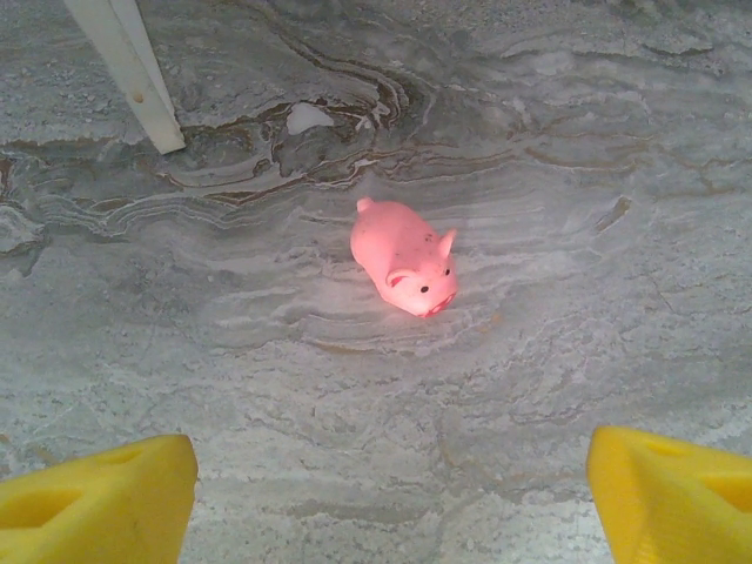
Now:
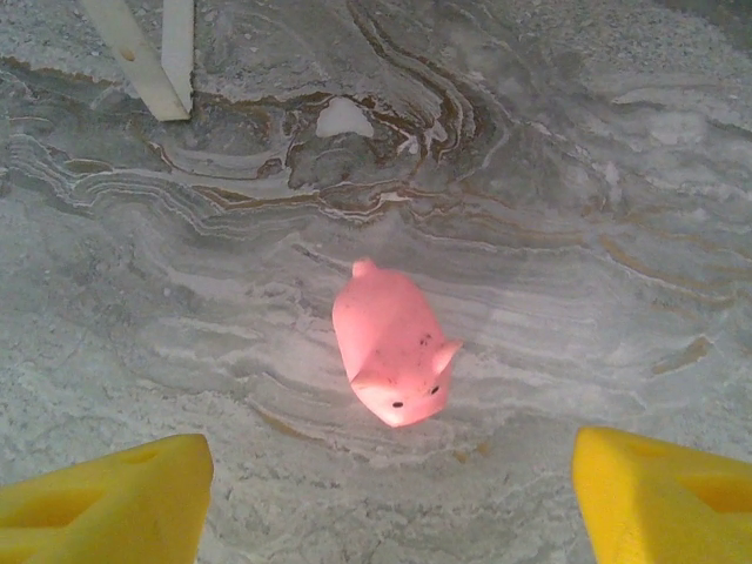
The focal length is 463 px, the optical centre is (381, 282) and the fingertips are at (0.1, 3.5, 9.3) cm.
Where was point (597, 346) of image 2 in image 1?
[551, 223]
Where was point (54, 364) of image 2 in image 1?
[136, 359]
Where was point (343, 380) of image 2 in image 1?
[374, 300]
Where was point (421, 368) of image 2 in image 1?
[432, 255]
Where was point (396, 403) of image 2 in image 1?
[423, 288]
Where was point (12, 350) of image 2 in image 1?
[96, 359]
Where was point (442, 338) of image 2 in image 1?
[439, 234]
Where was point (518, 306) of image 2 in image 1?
[485, 212]
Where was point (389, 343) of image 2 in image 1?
[403, 245]
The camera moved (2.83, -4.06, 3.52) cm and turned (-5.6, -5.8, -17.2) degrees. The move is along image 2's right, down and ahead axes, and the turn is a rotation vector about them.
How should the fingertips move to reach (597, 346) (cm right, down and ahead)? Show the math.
Match in image 1: (551, 223)
Lens distortion: small
With the camera's turn undone = (551, 223) rotated by (5.6, 5.8, 17.2) degrees = (626, 237)
Disparity in y = 237 - 346 = -109 px
Pixels from centre = 237 - 282 = -45 px
Depth = (focal length * move down - pixels from centre * move ahead) / disparity = (463 * (-4.06) - (-45) * 3.52) / (-109) = (-1879.78 - (-158.4)) / (-109) = -1721.38 / (-109) = 15.8 cm
Right of the camera = (x - centre x) * depth / focal length = (597 - 381) * 15.8 / 463 = 7.4 cm
Down from the camera = (y - centre y) * depth / focal length = (346 - 282) * 15.8 / 463 = 2.2 cm
From the fingertips = (right, down, depth) - fingertips = (7.4, 2.2, 15.8) - (0.1, 3.5, 9.3) = (7.3, -1.3, 6.5) cm
Would closing now pinch that exact spot? no
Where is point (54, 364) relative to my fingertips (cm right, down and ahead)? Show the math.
Match in image 1: (136, 359)
Lens distortion: small
With the camera's turn undone = (136, 359) rotated by (5.6, 5.8, 17.2) degrees = (189, 246)
Disparity in x = 189 - 54 = 135 px
Pixels from centre = 189 - 381 = -192 px
Depth = (focal length * move right - pixels from centre * move ahead) / disparity = (463 * 2.83 - (-192) * 3.52) / 135 = (1310.29 - (-675.84)) / 135 = 1986.13 / 135 = 14.7 cm
Right of the camera = (x - centre x) * depth / focal length = (54 - 381) * 14.7 / 463 = -10.4 cm
Down from the camera = (y - centre y) * depth / focal length = (364 - 282) * 14.7 / 463 = 2.6 cm
From the fingertips = (right, down, depth) - fingertips = (-10.4, 2.6, 14.7) - (0.1, 3.5, 9.3) = (-10.5, -0.9, 5.4) cm
Would closing now pinch that exact spot? no
